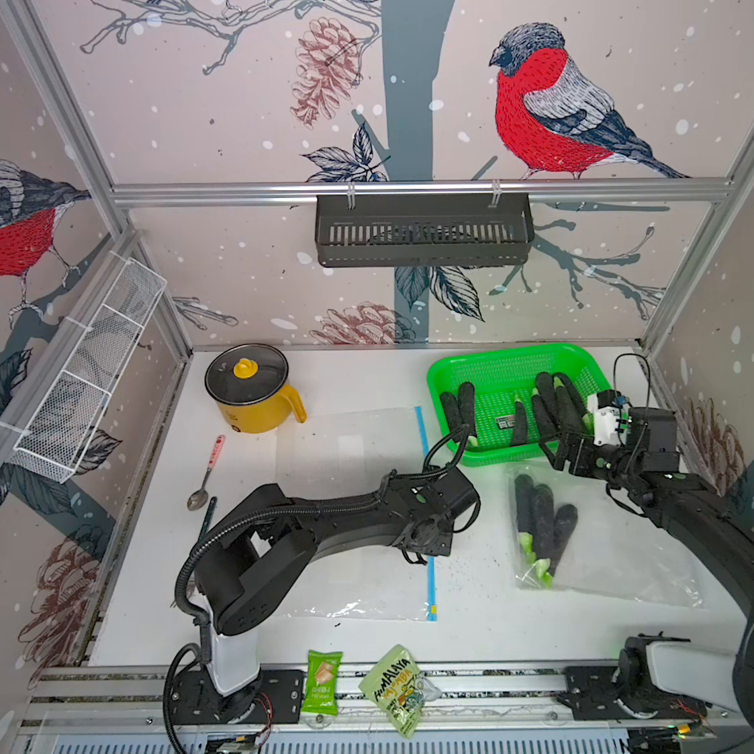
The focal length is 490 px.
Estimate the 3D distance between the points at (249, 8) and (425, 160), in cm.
36.9
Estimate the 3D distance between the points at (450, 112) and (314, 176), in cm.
28.1
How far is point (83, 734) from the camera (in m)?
0.726
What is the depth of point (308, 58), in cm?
80.8
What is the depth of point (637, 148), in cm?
91.6
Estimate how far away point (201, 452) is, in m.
1.038
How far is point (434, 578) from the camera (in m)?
0.867
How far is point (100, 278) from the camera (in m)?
0.866
